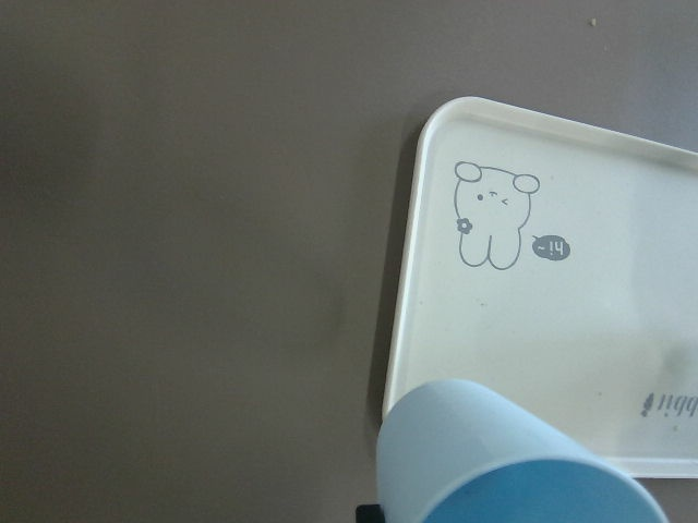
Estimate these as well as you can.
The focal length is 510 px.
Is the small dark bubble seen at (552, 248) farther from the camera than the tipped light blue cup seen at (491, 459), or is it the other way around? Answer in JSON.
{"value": "small dark bubble"}
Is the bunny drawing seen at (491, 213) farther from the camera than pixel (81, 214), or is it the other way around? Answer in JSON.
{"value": "bunny drawing seen at (491, 213)"}
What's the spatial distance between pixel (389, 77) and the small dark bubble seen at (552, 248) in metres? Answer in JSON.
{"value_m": 0.149}
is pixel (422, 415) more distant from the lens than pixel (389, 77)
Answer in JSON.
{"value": false}
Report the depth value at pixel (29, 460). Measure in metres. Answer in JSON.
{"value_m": 0.244}
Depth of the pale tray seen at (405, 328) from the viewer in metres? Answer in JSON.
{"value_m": 0.297}
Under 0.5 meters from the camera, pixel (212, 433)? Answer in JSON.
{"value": true}
